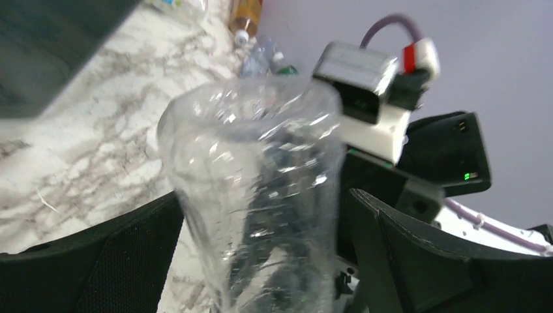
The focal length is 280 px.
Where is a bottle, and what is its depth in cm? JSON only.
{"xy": [246, 22], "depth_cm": 65.6}
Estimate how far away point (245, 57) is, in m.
0.697
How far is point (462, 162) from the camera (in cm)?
20.9
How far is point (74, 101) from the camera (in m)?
0.389
